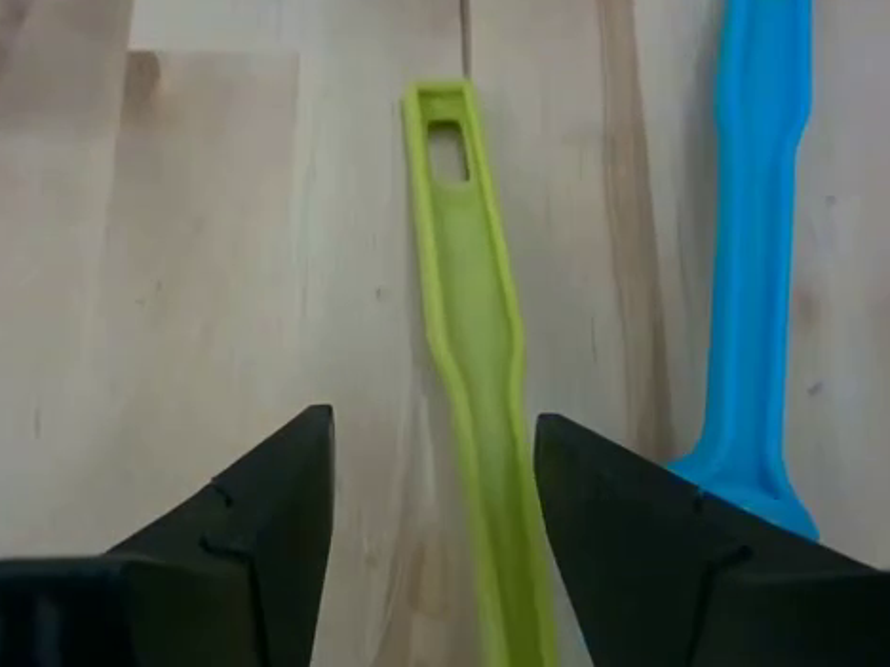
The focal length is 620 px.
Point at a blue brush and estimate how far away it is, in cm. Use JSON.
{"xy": [759, 230], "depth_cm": 13.5}
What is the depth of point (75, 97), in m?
0.152
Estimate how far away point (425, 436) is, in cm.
13.5
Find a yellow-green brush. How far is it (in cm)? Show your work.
Position in the image: (464, 308)
Edges: (441, 380), (524, 369)
Apparent span = sqrt((524 - 441)^2 + (380 - 369)^2) = 84 px
Actual span: about 1.8 cm
Depth = focal length * actual span / apparent span = 620 * 1.8 / 84 = 13.3 cm
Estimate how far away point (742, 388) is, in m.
0.124
